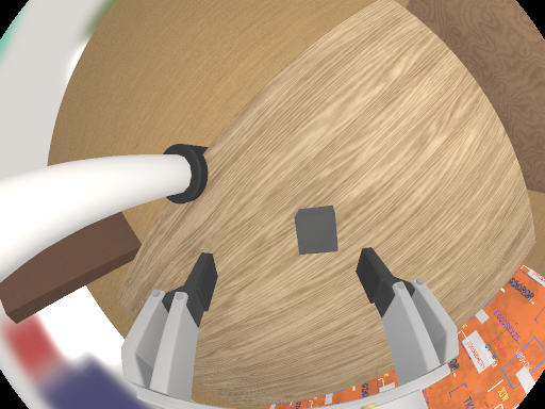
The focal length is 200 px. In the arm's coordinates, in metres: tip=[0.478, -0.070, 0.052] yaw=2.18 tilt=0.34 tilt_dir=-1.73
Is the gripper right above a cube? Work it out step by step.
Cube: at (316, 230)
Going straight down, the gripper lands at: (302, 228)
Gap right in the picture ≈ 0.016 m
Gap up in the picture ≈ -0.001 m
Picture right, in the arm's axes = (cos(yaw), sin(yaw)) = (cos(2.18), sin(2.18)) = (-0.572, 0.820)
Picture up, in the arm's axes = (-sin(yaw), cos(yaw)) = (-0.820, -0.572)
Move = gap right * picture right + gap up * picture up = 0.016 * (-0.572, 0.820) + (-0.001) * (-0.820, -0.572) = (-0.008, 0.014) m
Target = tip + move = (0.478, -0.070) + (-0.008, 0.014) = (0.470, -0.056) m
Distance to move = sqrt((-0.008)^2 + 0.014^2) = 0.016 m
Lined up (within 0.02 m)? 0.016 < 0.02, so yes
